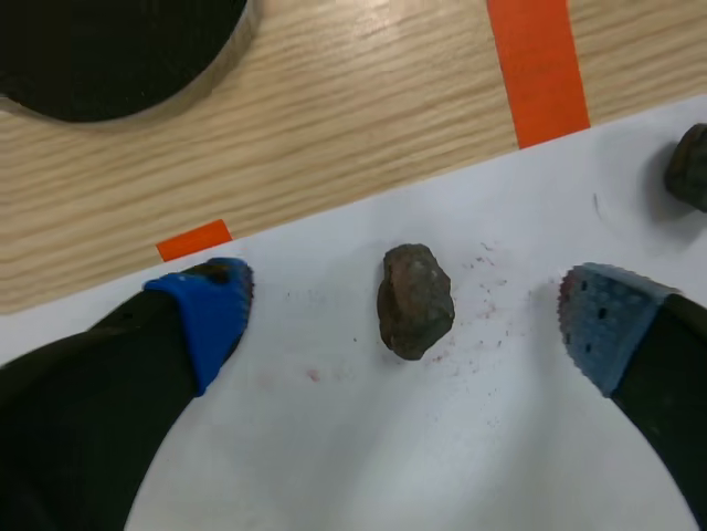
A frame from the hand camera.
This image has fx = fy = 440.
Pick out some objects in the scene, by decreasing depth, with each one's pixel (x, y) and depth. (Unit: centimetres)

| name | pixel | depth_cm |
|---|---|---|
| white paper sheet | [312, 424] | 12.8 |
| orange tape strip | [215, 232] | 11.6 |
| orange tape strip | [536, 48] | 11.1 |
| dark brown rock | [415, 308] | 10.1 |
| black round object | [67, 60] | 10.1 |

